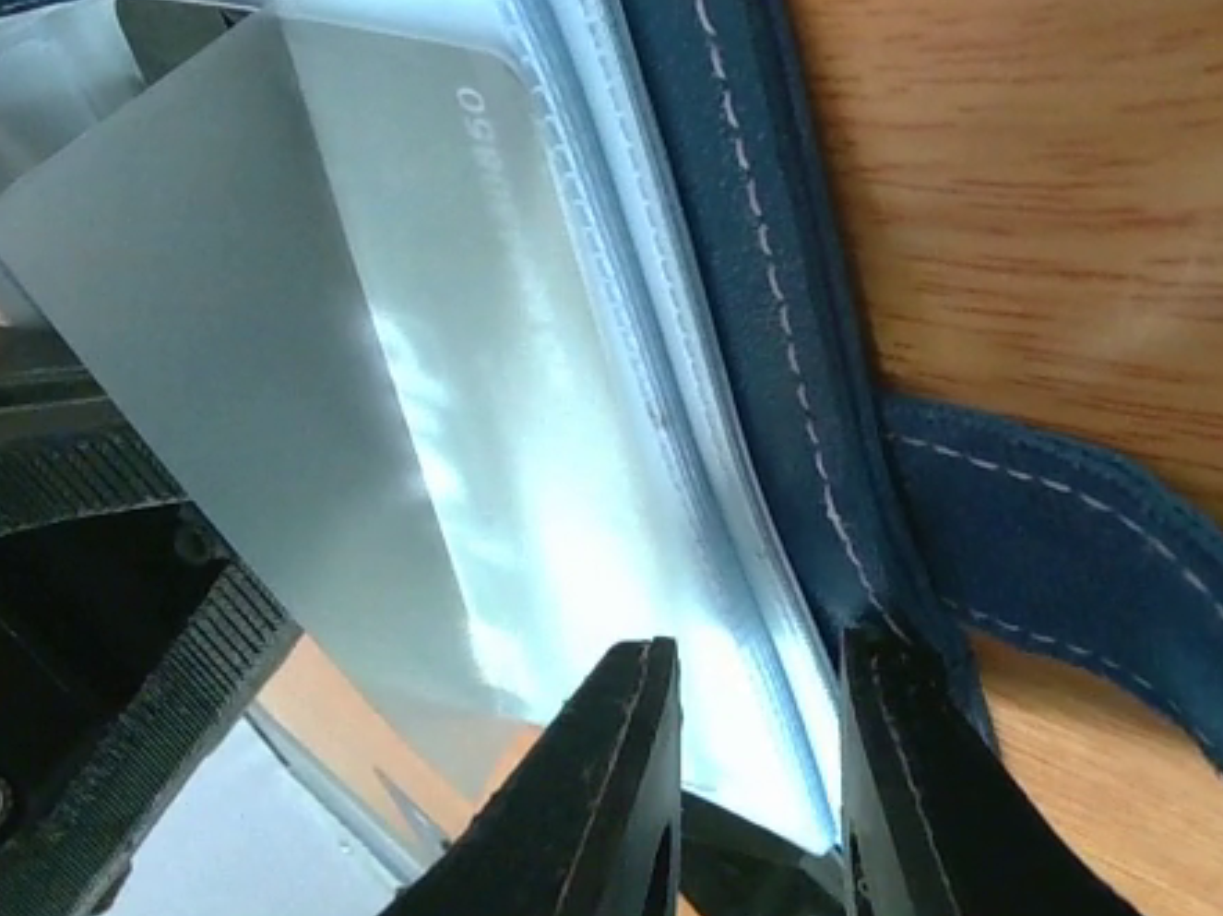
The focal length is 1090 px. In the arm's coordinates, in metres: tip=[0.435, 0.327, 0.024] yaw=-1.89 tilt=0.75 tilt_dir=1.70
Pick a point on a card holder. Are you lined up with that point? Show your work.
Card holder: at (931, 521)
Going straight down, the gripper lands at: (778, 672)
Offset right in the image ~ 0.009 m
Offset up in the image ~ 0.024 m
Image right, in the arm's axes = (cos(yaw), sin(yaw)) = (cos(-1.89), sin(-1.89)) = (-0.314, -0.949)
Image up, in the arm's axes = (-sin(yaw), cos(yaw)) = (0.949, -0.314)
Move = offset right * image right + offset up * image up = 0.009 * (-0.314, -0.949) + 0.024 * (0.949, -0.314) = (0.020, -0.016) m
Target = tip + move = (0.435, 0.327) + (0.020, -0.016) = (0.455, 0.311) m
Length of the move = sqrt(0.020**2 + (-0.016)**2) = 0.026 m
Lined up (within 0.02 m)? 0.026 >= 0.02, so no
